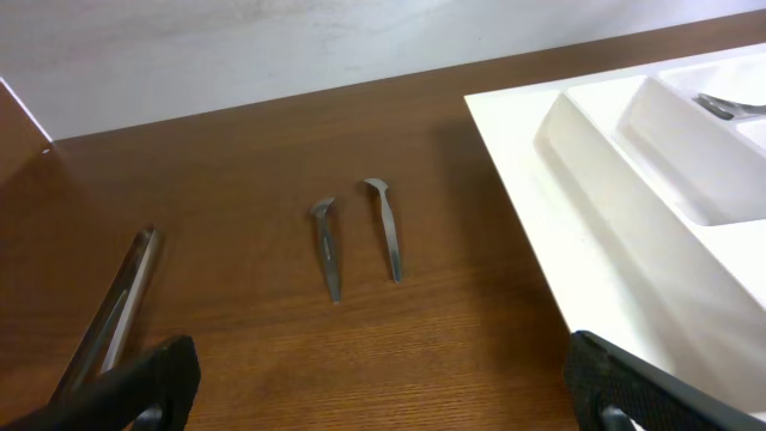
gripper has to go right for the dull metal spoon @ x=320, y=208? (yes/no)

no

